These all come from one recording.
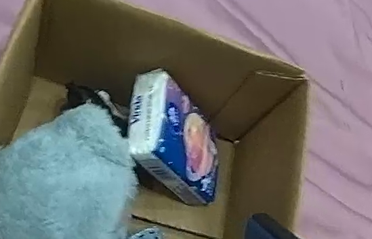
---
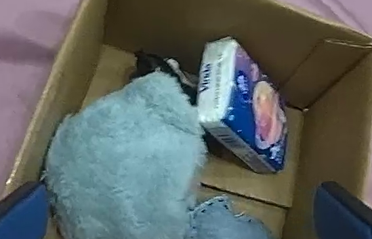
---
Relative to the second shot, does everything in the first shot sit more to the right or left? Left.
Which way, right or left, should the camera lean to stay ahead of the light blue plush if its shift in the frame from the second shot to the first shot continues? Left.
